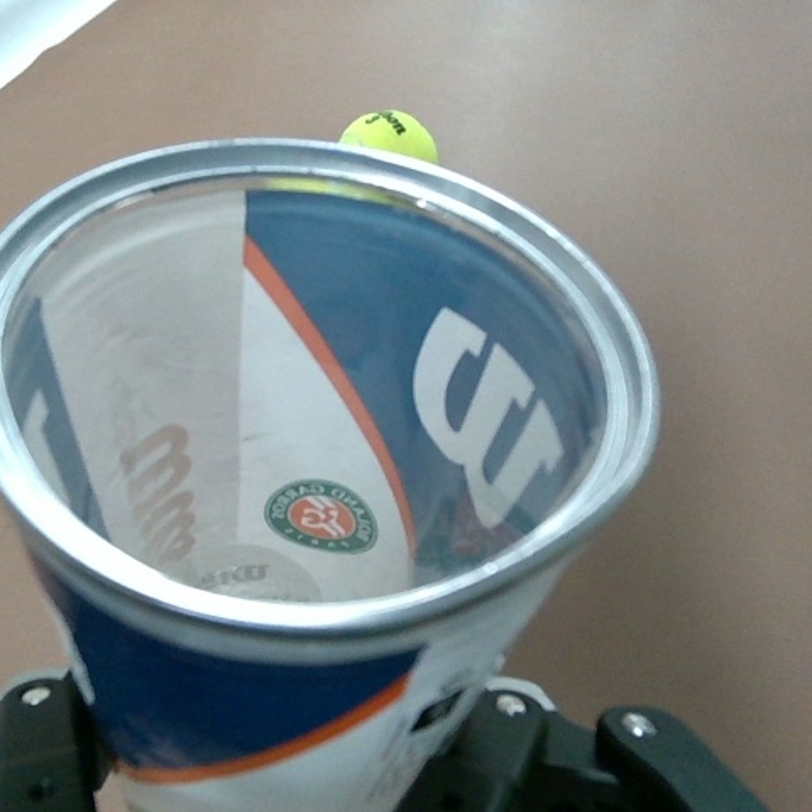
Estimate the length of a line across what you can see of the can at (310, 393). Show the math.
Physical size ≈ 11.7 cm
Edges: (202, 143), (455, 728)
Size in the image = √((455 - 202)² + (728 - 143)²) = 637 px
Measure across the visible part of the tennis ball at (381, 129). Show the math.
Physical size ≈ 5.1 cm
Edges: (352, 123), (433, 140)
Size in the image = √((433 - 352)² + (140 - 123)²) = 83 px
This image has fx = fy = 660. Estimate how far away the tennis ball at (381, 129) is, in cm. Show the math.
Distance from the camera = focal length × physical size / size in the image = 660 × 5.1 / 83 = 40.6 cm
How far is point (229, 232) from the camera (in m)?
0.14
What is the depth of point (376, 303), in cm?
14.9
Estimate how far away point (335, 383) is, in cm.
16.1
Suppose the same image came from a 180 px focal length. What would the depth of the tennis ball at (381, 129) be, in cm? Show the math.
Distance from the camera = focal length × physical size / size in the image = 180 × 5.1 / 83 = 11.1 cm
